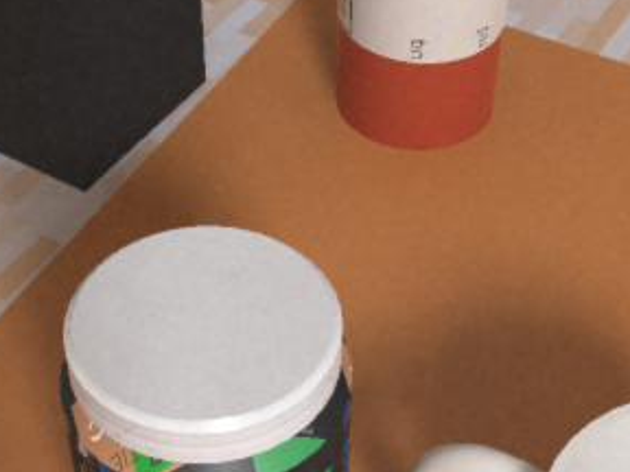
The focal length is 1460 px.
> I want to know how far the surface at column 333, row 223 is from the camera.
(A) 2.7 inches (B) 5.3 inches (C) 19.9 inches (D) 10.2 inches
C
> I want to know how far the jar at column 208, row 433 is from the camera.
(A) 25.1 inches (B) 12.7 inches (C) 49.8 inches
B
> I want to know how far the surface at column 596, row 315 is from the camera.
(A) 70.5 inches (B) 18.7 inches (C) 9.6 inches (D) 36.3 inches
B
